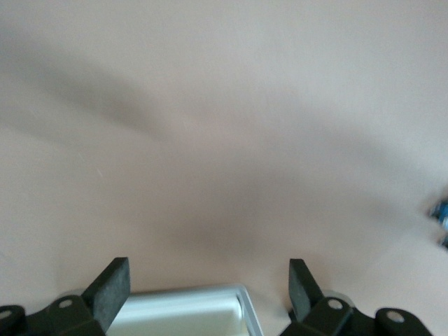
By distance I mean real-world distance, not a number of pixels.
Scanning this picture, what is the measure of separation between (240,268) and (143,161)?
9.53 inches

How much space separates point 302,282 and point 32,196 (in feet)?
1.003

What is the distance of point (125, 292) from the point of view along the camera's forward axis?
0.473ft

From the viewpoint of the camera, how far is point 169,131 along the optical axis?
0.297m

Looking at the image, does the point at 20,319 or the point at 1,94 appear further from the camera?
the point at 1,94

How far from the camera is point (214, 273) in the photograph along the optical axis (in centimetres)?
42.9

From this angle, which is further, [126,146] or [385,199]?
[385,199]

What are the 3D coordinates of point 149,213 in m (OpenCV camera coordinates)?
(-0.097, 0.054, 0.344)

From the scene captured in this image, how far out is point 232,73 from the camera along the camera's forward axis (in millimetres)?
280

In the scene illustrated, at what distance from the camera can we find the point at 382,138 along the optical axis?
14.47 inches

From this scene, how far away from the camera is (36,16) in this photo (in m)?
0.222

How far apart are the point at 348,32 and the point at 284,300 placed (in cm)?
45.5

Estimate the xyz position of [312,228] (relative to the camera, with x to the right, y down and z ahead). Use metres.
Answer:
(0.136, 0.092, 0.427)

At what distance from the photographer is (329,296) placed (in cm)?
52.7

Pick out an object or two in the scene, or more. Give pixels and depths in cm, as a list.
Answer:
- cabinet [208,291]: 43.2 cm

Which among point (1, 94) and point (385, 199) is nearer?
point (1, 94)

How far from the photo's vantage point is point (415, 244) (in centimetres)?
51.6

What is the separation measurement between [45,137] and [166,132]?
12.0 cm
